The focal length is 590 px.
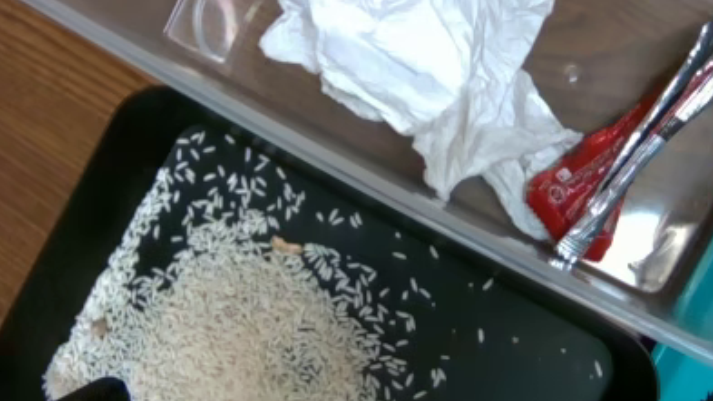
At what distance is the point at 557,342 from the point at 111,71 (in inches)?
10.90

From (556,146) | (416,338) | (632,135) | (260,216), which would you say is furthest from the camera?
(260,216)

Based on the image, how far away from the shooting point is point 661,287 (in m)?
0.261

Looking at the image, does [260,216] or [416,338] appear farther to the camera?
[260,216]

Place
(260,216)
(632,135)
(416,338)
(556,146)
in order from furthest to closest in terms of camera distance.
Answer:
(260,216)
(416,338)
(556,146)
(632,135)

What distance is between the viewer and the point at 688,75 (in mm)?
225

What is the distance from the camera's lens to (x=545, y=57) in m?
0.284

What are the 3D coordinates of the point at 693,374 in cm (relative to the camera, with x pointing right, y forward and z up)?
(15.5, 25.3, -8.0)

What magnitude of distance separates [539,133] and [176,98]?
18.0 centimetres

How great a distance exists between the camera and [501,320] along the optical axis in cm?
27.7

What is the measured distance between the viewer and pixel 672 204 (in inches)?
10.35

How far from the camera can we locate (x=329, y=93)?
0.979ft

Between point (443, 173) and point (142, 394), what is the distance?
0.195 metres

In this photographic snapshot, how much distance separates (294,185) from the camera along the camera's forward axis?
0.306m

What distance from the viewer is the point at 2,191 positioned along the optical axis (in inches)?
13.77

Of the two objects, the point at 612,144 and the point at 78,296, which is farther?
the point at 78,296

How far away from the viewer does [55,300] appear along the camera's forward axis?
1.026ft

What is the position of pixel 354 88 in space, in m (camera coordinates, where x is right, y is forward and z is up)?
(0.000, 0.280, 0.053)

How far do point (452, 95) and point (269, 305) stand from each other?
0.139 m

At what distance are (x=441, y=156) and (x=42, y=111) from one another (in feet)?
0.767

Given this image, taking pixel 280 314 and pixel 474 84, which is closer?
pixel 474 84

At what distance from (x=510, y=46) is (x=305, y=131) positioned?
11.1 cm

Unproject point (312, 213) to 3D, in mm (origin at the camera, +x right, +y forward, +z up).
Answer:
(-21, 303, -6)
